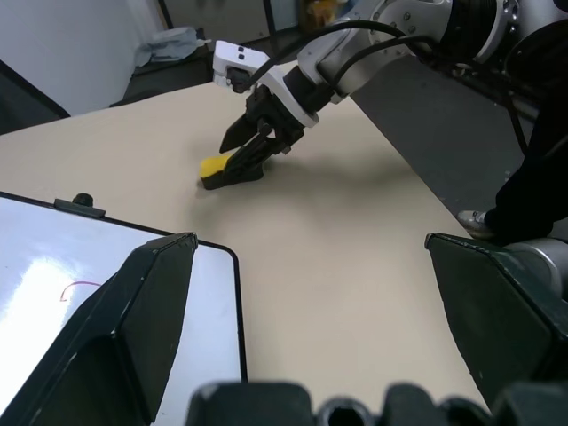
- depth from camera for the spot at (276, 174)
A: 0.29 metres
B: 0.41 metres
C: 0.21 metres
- B
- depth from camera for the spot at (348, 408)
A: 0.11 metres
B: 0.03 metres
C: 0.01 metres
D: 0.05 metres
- D
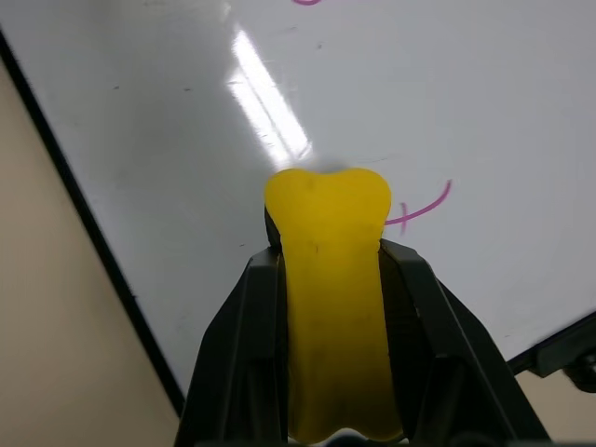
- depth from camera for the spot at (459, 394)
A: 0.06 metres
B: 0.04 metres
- A
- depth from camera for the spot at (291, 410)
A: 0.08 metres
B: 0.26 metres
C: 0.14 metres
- A
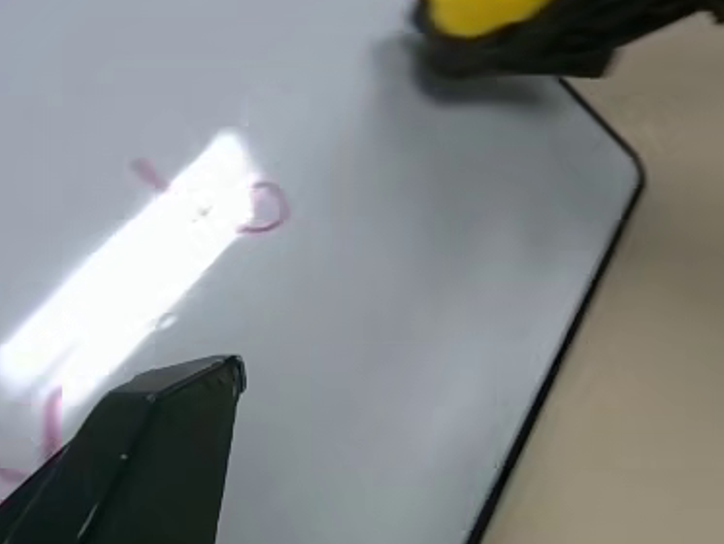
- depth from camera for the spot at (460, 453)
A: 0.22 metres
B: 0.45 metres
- A
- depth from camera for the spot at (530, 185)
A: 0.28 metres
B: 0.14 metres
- A
